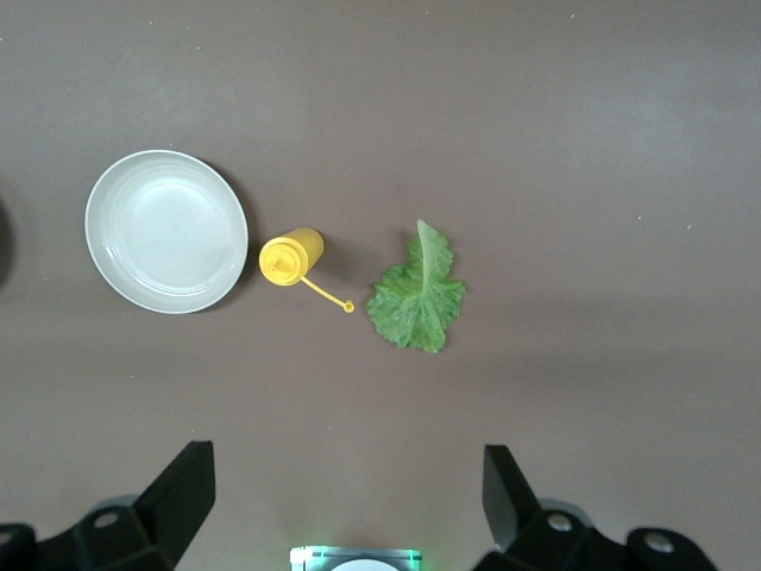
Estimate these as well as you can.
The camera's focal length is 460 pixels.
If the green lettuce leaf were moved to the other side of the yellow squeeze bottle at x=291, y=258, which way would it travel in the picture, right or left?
left
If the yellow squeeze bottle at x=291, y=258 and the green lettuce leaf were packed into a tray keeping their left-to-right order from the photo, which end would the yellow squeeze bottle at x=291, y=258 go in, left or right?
left
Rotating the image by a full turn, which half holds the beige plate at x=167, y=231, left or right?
left
